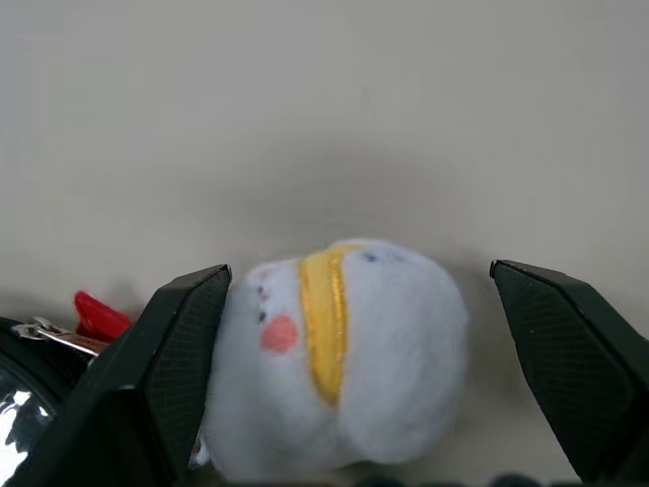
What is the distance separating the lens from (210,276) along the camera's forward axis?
0.276ft

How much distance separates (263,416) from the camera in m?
0.075

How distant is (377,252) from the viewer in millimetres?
87

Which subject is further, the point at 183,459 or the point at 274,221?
the point at 274,221

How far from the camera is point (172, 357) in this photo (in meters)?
0.066

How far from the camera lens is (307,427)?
73mm

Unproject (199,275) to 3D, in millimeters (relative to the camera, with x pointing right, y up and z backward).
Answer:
(-25, -7, -84)

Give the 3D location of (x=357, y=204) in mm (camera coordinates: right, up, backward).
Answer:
(10, 11, -110)

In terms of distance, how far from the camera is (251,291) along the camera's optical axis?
0.275 feet

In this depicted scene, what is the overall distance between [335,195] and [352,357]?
0.160 ft

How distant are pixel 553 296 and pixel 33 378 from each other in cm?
11.2

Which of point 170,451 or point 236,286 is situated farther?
point 236,286

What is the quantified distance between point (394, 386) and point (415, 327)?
12 millimetres

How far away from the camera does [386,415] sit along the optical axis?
7.7 cm

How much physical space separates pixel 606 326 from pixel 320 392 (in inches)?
2.01

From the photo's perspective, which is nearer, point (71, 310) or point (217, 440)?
point (217, 440)

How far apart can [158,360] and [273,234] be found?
0.054 m

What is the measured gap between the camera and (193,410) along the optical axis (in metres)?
0.072

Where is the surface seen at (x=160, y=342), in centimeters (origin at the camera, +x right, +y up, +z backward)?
(-2.5, -1.6, -6.4)

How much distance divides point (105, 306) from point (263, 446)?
0.055 m

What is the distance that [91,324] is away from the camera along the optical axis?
0.327ft
